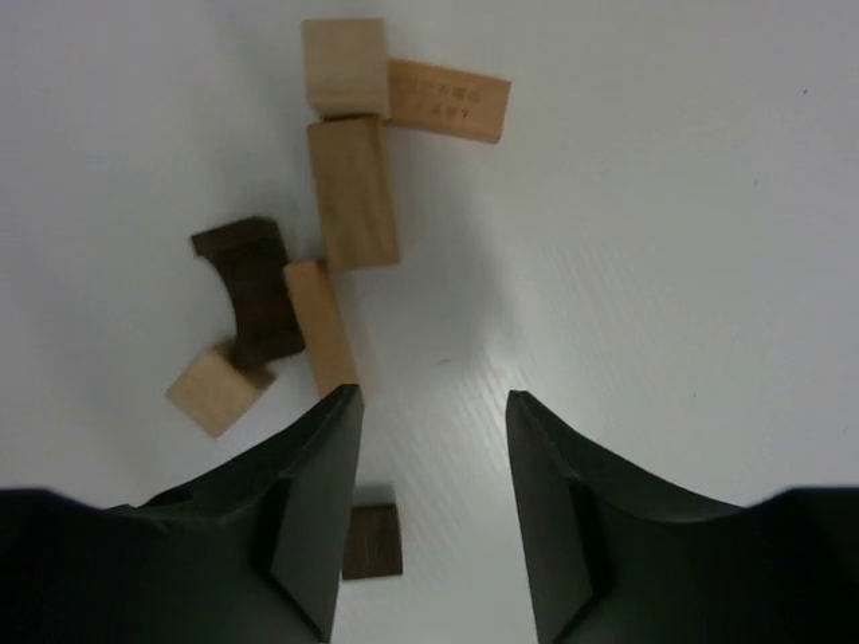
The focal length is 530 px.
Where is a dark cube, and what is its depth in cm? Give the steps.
Pixel: (372, 541)
Endpoints: (368, 506), (373, 577)
Span in pixels = √((373 - 368)² + (577 - 506)²) = 71 px
True span ≈ 3.2 cm
Distance from the camera = focal length × true span / span in pixels = 530 × 3.2 / 71 = 23.9 cm
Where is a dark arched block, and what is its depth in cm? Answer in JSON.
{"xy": [251, 285], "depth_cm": 22.5}
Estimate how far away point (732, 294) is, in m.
0.254
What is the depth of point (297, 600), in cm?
8.6
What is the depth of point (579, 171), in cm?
24.2
